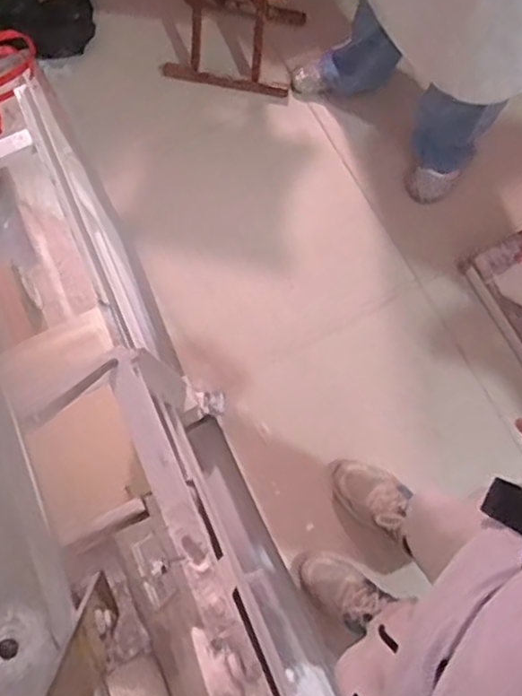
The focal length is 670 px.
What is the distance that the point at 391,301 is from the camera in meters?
1.649

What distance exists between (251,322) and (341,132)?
0.581 metres

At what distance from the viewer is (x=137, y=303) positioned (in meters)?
1.612

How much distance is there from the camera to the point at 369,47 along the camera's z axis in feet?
5.407

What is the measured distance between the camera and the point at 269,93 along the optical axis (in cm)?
174.7

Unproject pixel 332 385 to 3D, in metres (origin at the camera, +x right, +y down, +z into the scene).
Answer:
(0.170, 0.080, 1.621)

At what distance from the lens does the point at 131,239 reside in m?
1.646

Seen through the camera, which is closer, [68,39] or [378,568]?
[378,568]

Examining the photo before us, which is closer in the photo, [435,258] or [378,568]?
[378,568]

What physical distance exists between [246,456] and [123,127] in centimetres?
96.9

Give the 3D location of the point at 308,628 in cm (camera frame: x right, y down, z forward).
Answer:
(9.9, 56.8, 151.4)

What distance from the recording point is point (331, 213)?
1667mm

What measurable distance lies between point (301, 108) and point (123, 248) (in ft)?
2.071

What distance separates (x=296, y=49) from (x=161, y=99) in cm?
41.7

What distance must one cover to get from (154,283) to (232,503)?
20.97 inches

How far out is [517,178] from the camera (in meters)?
1.746

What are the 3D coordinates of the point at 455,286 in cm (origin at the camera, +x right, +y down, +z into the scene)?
(48.4, -15.8, 165.8)

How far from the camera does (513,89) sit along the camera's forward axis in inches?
47.34

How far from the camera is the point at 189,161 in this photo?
6.080ft

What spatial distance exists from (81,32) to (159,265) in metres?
0.747

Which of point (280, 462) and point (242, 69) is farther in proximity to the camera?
point (242, 69)
